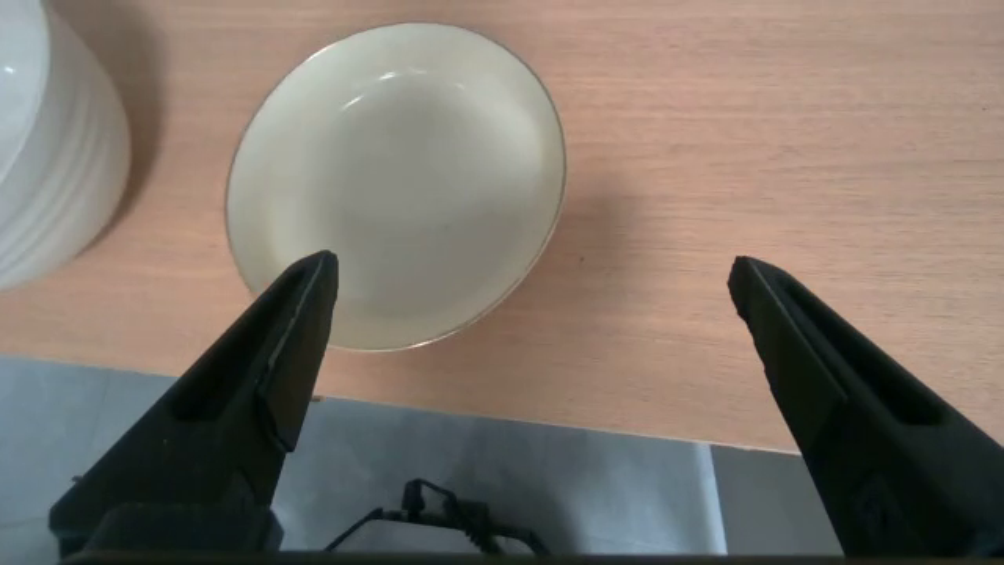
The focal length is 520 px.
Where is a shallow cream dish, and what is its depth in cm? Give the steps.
Position in the image: (392, 179)
Endpoints: (266, 98), (530, 269)
Apparent size = √((530 − 266)² + (269 − 98)²) = 315 px
Real size ≈ 15.7 cm
Depth = focal length × real size ÷ apparent size = 520 × 15.7 ÷ 315 = 25.9 cm
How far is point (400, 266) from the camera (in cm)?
24.3
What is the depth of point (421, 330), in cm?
23.1
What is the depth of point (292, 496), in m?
0.959
